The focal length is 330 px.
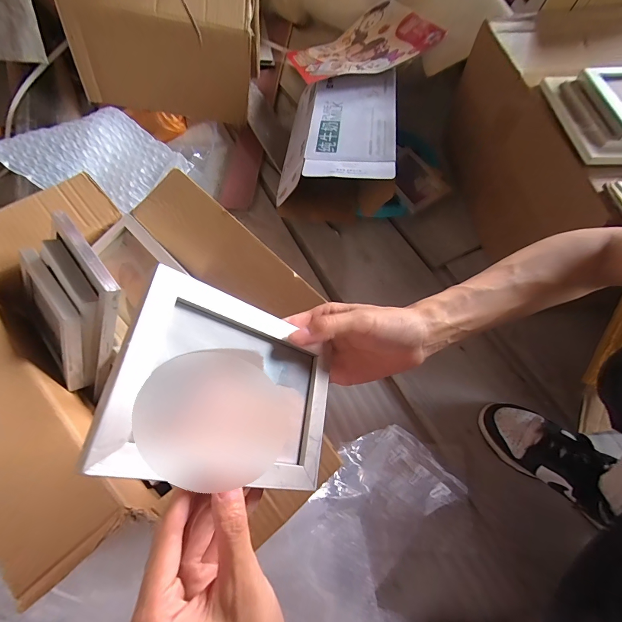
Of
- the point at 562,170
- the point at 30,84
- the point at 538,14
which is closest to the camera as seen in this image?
the point at 562,170

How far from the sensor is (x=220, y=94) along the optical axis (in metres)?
0.839

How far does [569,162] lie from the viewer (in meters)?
0.467

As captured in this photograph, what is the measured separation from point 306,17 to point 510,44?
0.754 meters

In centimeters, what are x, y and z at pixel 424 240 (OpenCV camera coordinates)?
(24.7, -15.2, 72.1)

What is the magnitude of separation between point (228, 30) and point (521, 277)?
30.60 inches

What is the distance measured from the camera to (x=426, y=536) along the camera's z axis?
502mm

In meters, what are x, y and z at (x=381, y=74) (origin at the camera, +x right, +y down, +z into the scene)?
(0.165, -0.554, 0.778)

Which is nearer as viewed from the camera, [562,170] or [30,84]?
[562,170]

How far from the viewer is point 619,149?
0.437 m

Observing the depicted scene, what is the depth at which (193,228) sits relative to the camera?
0.445 meters

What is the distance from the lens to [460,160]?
0.823 m

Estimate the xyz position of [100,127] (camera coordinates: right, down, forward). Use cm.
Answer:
(-45.6, -39.9, 72.3)

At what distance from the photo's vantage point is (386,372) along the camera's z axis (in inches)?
11.39

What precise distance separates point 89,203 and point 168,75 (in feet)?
1.759

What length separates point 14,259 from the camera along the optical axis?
43.2 centimetres

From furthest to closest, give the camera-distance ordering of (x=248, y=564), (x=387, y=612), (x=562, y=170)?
1. (x=562, y=170)
2. (x=387, y=612)
3. (x=248, y=564)

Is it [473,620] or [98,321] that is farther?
[473,620]

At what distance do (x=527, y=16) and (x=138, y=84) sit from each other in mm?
839

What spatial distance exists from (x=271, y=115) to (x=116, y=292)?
2.432ft

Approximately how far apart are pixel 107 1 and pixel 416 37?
69.2 centimetres

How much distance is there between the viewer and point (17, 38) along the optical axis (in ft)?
1.412

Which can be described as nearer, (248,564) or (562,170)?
(248,564)
